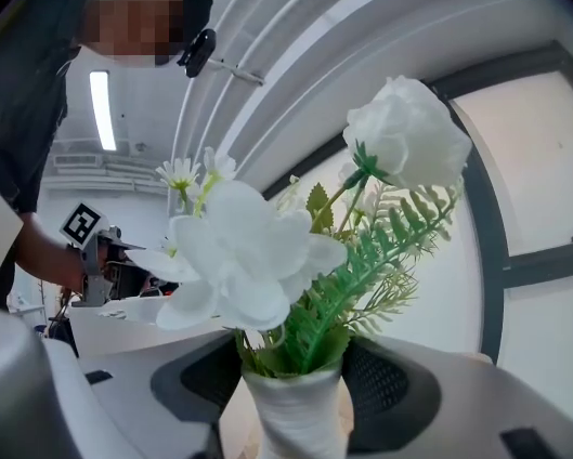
depth diff the spot at (239, 155) - the spot at (298, 99) (mm):
479
farther target (the spot at (292, 357), the spot at (309, 180)):
spot at (309, 180)
sensor-to-spot at (269, 140) distance (mm):
969
depth reading for the spot at (251, 148) (mm):
1197
